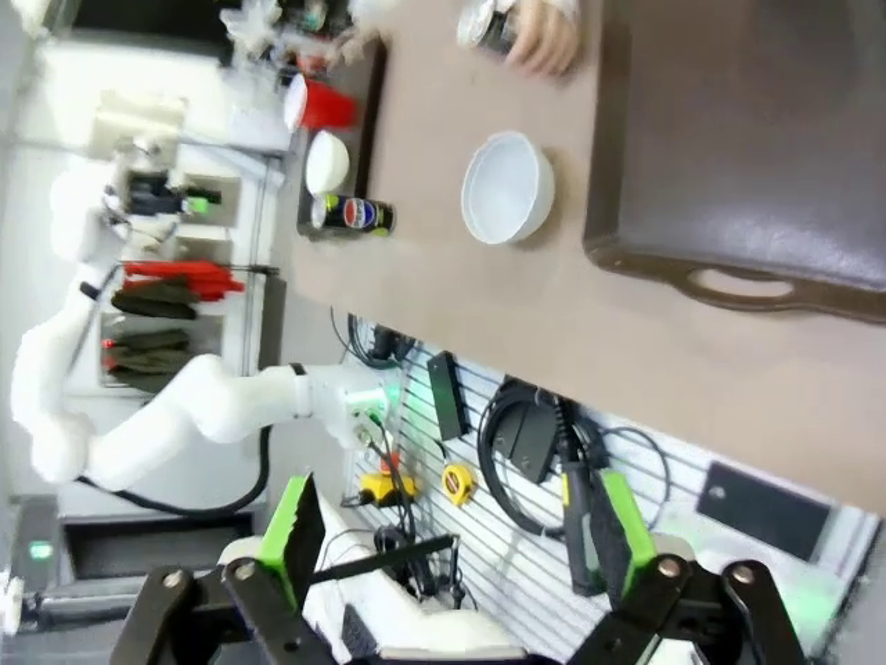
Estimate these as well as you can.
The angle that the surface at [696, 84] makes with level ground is 1°.
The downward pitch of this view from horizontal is 36°.
